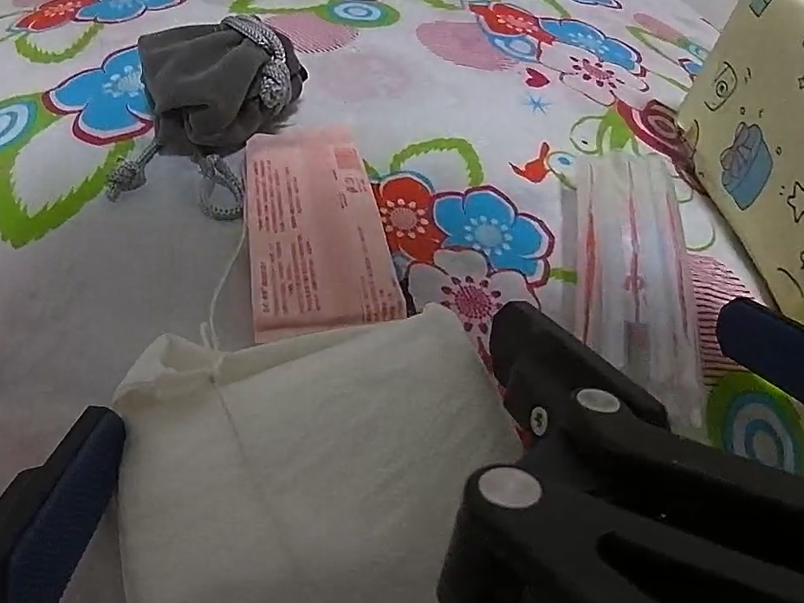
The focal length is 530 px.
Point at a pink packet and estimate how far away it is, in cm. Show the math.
Pixel: (321, 263)
Opposite edges: (248, 241), (379, 218)
Size in pixels = sqrt((379 - 248)**2 + (241 - 218)**2) = 133 px
Real size ~ 3.8 cm
Distance from the camera = focal length * real size / size in pixels = 530 * 3.8 / 133 = 15.1 cm
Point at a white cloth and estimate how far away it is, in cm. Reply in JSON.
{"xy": [293, 479], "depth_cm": 9.8}
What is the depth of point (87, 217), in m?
0.163
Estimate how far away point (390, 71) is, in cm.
23.4
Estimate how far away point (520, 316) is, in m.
0.105
